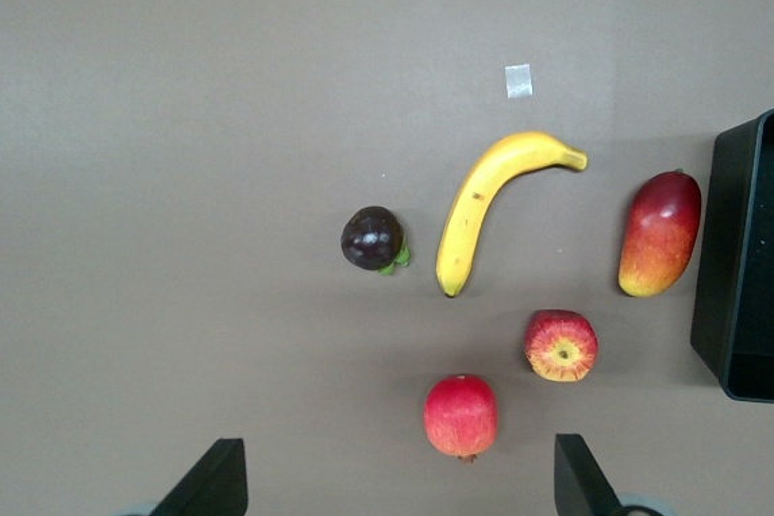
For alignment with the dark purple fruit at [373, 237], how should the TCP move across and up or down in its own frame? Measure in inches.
left: 1.9 in, up: 1.8 in
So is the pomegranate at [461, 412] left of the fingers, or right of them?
right
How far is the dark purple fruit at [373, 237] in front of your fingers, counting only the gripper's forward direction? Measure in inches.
13.0 in
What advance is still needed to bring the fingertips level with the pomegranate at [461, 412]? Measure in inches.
12.7 in
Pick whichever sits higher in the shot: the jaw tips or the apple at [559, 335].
the apple at [559, 335]
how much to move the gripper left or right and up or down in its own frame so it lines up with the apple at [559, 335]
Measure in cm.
right: 12.3 cm, down: 4.3 cm
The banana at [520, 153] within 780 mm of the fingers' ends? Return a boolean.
true
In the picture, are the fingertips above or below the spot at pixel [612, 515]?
above
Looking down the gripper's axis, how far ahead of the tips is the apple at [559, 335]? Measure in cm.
31.2 cm
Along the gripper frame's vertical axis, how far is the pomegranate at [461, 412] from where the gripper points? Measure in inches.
down: 4.8 in
